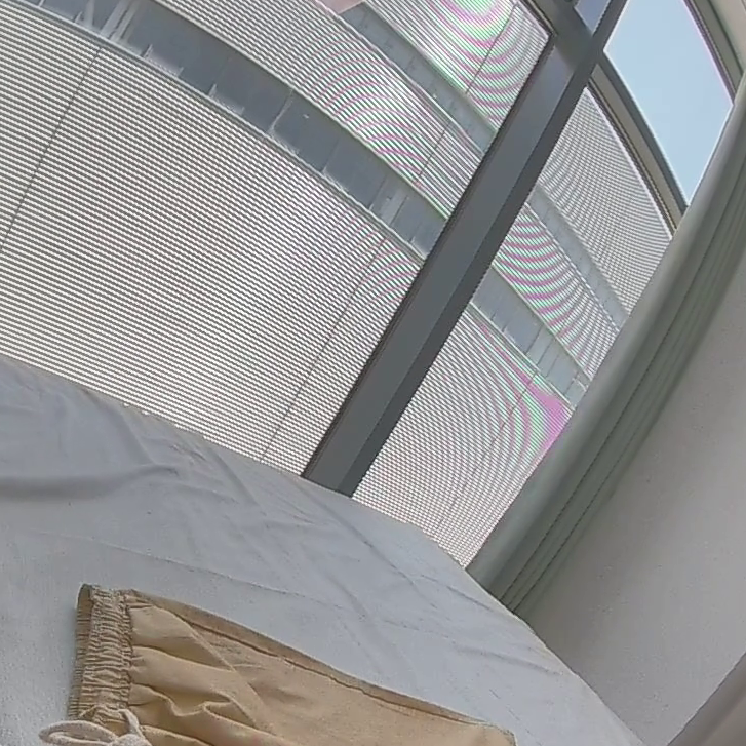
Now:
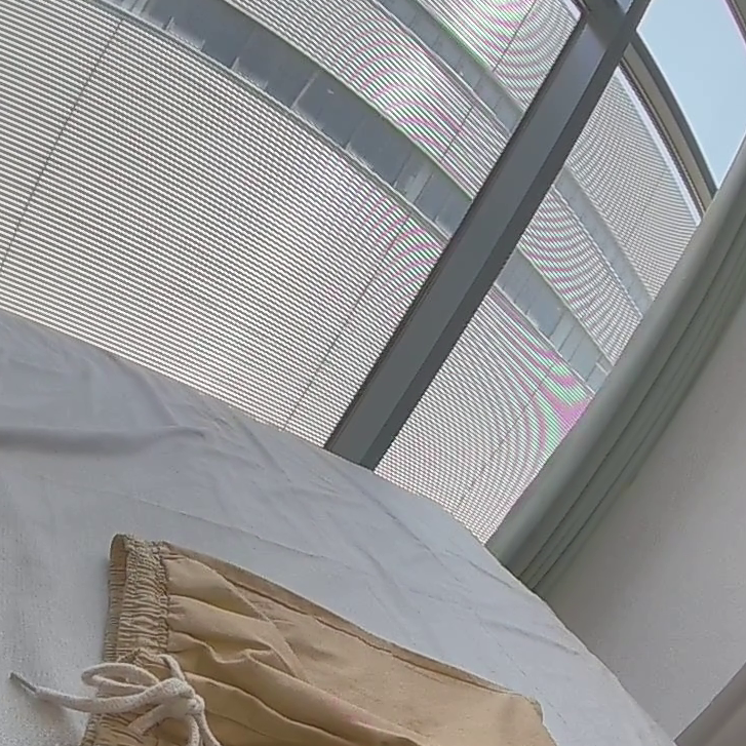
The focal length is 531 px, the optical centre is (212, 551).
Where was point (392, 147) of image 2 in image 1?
[368, 170]
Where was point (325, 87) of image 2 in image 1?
[299, 113]
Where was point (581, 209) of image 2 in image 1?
[554, 226]
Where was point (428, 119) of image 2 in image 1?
[403, 140]
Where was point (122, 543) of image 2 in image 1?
[88, 593]
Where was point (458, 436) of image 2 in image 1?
[438, 455]
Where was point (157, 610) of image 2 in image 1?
[120, 662]
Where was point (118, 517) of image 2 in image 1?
[86, 565]
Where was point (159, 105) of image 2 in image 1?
[134, 135]
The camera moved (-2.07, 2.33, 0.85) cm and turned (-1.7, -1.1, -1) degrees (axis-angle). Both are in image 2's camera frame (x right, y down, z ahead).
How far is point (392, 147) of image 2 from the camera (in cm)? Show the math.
In image 1: (368, 170)
Lens distortion: too large to triangulate
Estimated depth ≈ 101.7 cm
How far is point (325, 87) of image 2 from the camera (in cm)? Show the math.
In image 1: (299, 113)
Lens distortion: too large to triangulate
Estimated depth ≈ 90.4 cm
